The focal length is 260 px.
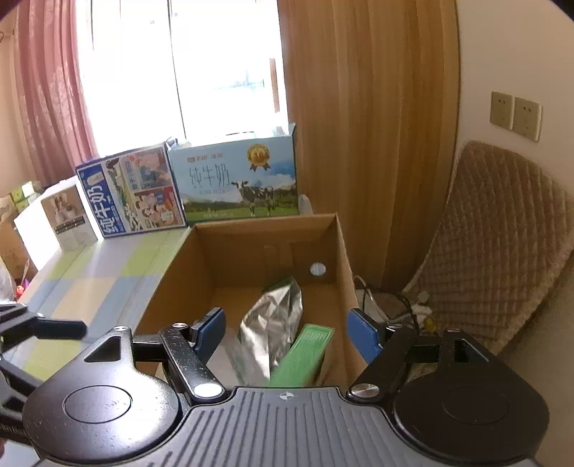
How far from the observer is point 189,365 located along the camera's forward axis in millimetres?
68

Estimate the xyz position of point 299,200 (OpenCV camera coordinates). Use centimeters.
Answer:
(3.2, -11.0, 62.3)

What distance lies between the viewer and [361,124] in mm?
609

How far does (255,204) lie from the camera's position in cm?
57.3

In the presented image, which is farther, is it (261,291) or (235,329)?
(261,291)

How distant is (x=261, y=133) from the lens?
0.517m

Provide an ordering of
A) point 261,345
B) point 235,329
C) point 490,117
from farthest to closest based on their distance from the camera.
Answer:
point 490,117 > point 235,329 > point 261,345

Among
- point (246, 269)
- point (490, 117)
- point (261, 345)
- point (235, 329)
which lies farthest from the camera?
point (490, 117)

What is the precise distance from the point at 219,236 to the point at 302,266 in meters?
0.132

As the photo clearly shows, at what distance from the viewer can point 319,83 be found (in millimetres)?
545

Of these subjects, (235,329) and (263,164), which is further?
(263,164)

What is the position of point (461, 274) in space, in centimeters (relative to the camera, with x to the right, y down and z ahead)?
(45.8, 7.0, 58.8)

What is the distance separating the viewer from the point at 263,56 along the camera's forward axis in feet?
4.157

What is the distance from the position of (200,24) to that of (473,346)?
1.799m

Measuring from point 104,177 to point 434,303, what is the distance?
3.146ft

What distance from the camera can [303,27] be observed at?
46.0 centimetres

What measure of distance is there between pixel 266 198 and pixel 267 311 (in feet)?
0.963

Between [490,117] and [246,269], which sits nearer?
[246,269]

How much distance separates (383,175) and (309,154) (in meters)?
0.220

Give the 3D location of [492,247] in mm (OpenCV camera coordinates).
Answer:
(466, -1, 474)

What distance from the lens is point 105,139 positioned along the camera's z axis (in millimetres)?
1287

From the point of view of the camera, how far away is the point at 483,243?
50.7 centimetres

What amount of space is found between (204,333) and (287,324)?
0.792 ft
